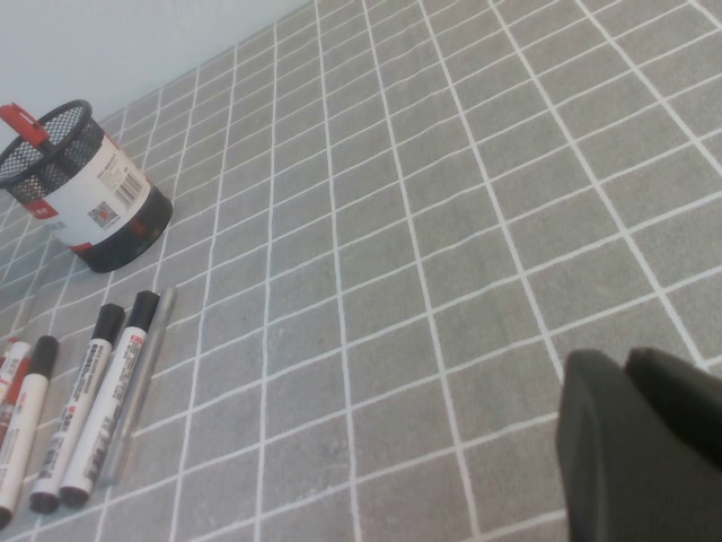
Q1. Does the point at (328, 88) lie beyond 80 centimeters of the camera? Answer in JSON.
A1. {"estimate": false}

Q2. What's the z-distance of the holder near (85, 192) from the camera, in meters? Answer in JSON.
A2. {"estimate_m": 0.488}

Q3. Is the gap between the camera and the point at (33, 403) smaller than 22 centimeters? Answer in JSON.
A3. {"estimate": false}

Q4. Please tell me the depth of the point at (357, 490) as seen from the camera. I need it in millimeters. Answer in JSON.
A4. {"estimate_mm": 291}

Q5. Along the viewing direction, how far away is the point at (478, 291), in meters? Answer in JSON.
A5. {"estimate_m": 0.330}

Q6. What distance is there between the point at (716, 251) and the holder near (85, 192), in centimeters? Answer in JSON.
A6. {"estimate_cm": 40.0}

